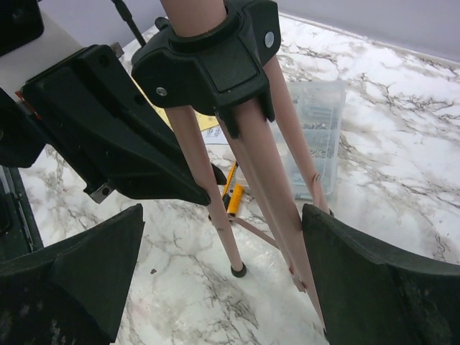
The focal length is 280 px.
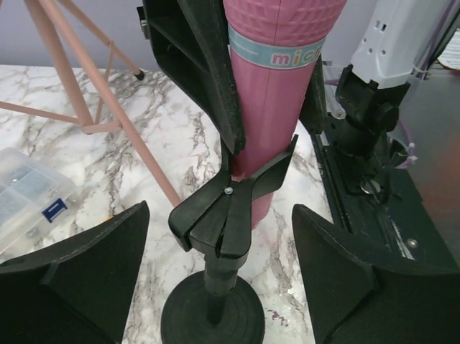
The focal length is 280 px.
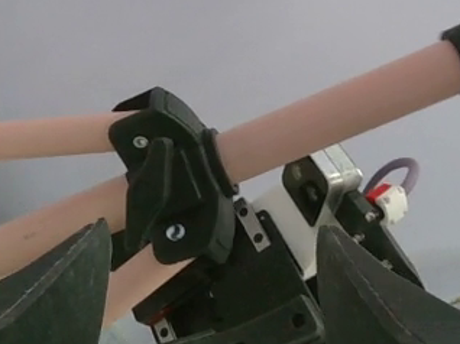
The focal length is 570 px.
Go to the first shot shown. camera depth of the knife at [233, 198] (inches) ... 16.5
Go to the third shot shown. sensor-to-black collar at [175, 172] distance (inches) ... 7.1
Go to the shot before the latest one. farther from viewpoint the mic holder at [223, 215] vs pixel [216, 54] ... mic holder at [223, 215]
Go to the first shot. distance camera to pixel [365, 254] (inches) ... 3.2
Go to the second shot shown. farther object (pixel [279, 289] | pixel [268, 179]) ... pixel [279, 289]
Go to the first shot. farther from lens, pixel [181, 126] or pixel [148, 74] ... pixel [181, 126]
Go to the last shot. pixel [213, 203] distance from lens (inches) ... 7.2
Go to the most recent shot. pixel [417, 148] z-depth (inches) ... 25.6
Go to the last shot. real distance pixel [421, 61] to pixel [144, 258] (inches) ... 4.3
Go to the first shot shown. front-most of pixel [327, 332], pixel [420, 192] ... pixel [327, 332]
